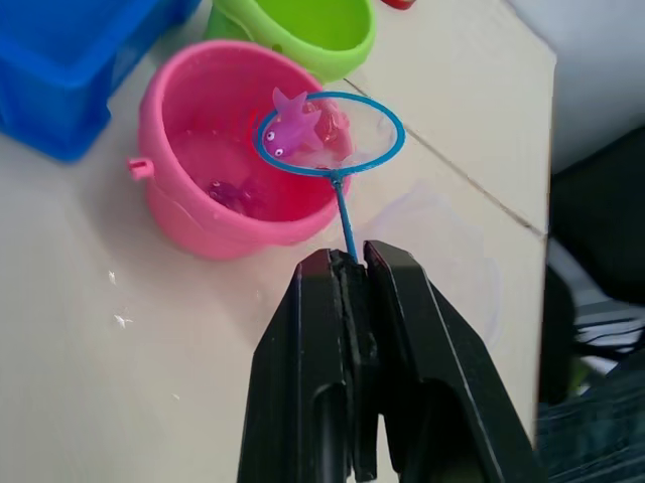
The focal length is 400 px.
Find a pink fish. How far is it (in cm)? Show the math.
Position in the image: (292, 130)
Edges: (291, 155), (301, 94)
Apparent span = √((301 - 291)² + (155 - 94)²) = 62 px
Actual span ≈ 3.1 cm
Depth = focal length · actual span / apparent span = 400 · 3.1 / 62 = 20.0 cm
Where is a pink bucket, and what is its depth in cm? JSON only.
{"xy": [196, 143], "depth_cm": 26.7}
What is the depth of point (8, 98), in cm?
19.9
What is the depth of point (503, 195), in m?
0.462
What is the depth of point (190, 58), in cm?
20.5
